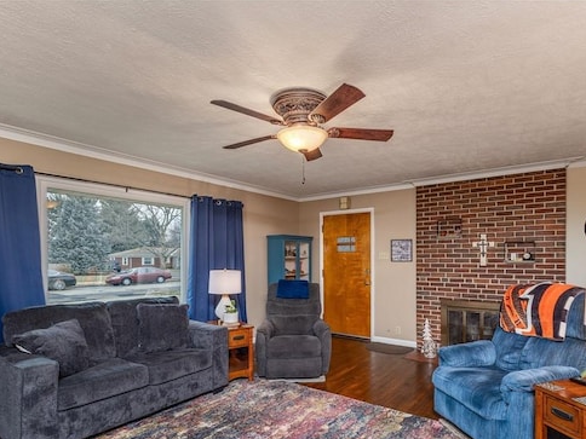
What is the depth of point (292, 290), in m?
4.410
